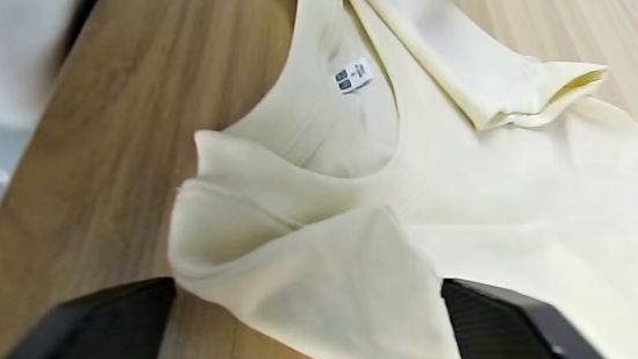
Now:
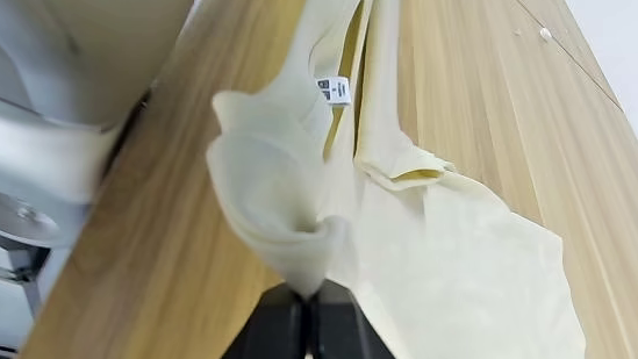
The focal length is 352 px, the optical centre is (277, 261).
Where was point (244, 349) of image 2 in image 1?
on the gripper
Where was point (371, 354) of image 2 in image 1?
on the gripper
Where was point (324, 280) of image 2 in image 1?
on the gripper
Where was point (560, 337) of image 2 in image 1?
out of view
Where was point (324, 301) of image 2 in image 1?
on the gripper
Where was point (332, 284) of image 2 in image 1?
on the gripper
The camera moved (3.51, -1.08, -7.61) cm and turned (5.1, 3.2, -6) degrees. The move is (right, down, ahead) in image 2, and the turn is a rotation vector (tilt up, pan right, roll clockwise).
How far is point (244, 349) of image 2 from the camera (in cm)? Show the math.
Match in image 1: it moves with the camera, so can't triangulate
Depth by eye ≈ 6.8 cm
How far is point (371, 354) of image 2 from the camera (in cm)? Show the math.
Match in image 1: it moves with the camera, so can't triangulate
Depth by eye ≈ 6.5 cm
